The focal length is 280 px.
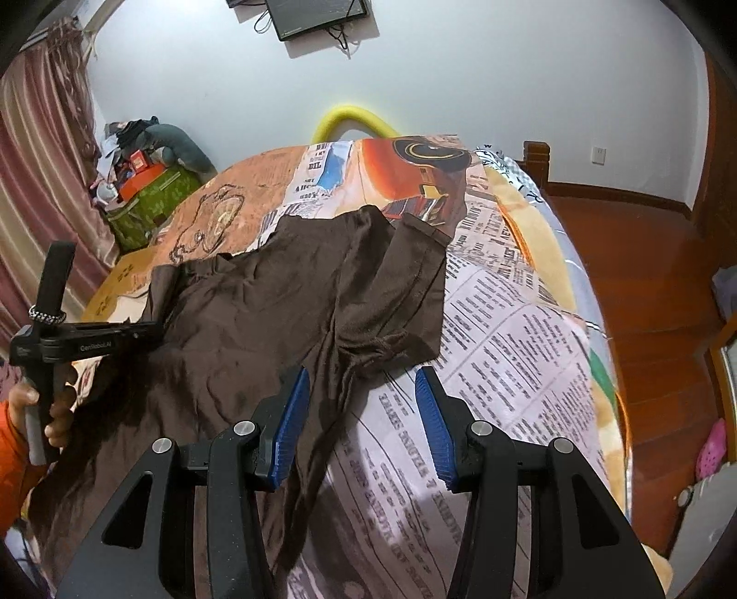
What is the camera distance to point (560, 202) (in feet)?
3.755

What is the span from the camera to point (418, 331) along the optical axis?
0.556 ft

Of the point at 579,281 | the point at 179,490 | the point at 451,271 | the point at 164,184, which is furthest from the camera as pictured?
the point at 164,184

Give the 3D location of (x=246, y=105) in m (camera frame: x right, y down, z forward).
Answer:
(-0.580, -1.024, 1.102)

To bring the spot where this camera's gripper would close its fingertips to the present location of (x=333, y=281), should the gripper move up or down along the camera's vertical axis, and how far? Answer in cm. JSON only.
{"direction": "up", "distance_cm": 5.5}

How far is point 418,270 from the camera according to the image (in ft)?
0.635

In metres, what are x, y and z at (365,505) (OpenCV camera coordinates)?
(0.003, 0.099, 0.116)

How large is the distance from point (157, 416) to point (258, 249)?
211 millimetres

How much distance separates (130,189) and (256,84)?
0.855 metres

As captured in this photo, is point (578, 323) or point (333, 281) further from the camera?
point (333, 281)

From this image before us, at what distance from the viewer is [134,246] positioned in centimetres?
136.8

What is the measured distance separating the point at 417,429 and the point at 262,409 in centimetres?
8.4

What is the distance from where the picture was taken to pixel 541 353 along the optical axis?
135 millimetres

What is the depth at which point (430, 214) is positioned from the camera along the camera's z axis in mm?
355

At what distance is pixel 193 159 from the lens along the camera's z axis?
1278 mm

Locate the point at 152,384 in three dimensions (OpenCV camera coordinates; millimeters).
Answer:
(-192, 72, 205)

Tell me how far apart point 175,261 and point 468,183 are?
23.18 inches

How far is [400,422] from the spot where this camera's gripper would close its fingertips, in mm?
35

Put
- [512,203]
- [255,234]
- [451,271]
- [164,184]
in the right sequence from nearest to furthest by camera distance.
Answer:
[451,271]
[512,203]
[255,234]
[164,184]

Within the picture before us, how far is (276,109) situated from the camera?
1.119 m

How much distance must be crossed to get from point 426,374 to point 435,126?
1328 millimetres

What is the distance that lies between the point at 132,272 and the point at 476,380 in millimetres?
922

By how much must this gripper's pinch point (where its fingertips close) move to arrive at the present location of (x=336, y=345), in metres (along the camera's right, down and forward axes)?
(-0.015, -0.013, 0.041)

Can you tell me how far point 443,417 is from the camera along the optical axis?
0.082 metres

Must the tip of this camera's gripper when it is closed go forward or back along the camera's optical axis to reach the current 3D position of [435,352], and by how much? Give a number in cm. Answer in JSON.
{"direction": "forward", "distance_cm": 3.1}

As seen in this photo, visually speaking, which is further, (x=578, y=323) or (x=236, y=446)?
(x=578, y=323)

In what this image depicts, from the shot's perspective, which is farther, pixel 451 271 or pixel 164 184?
pixel 164 184
